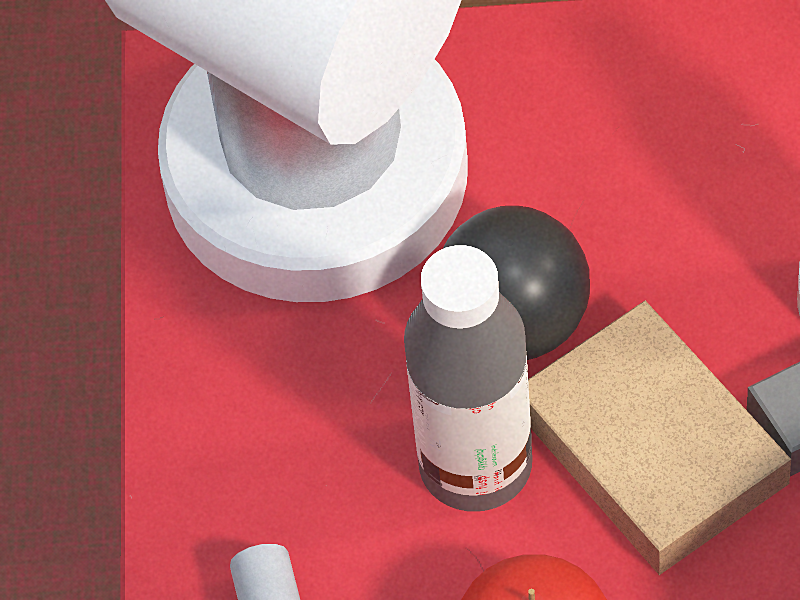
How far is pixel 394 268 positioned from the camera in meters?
1.505

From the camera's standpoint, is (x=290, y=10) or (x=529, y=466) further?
(x=529, y=466)

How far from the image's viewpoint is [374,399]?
4.882 feet

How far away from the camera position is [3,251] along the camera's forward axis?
8.169 ft

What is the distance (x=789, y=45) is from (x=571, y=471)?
241 millimetres

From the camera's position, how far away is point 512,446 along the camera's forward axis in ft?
4.665

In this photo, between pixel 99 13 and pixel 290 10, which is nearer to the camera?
pixel 290 10

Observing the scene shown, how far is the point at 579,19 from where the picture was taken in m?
1.583

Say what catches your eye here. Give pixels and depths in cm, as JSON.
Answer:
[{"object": "box", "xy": [654, 437], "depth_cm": 144.3}]

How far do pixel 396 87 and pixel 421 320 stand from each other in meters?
0.115

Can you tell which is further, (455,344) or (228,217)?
(228,217)

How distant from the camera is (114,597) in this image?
2343mm

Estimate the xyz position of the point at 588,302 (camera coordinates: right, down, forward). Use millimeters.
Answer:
(82, 1, 1506)

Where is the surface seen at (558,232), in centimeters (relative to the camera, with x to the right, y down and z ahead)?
(6.7, -2.8, 145.7)

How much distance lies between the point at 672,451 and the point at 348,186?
183 millimetres

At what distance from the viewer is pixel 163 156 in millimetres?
1519

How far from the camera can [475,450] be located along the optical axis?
1.411 m

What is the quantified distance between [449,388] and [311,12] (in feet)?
0.519
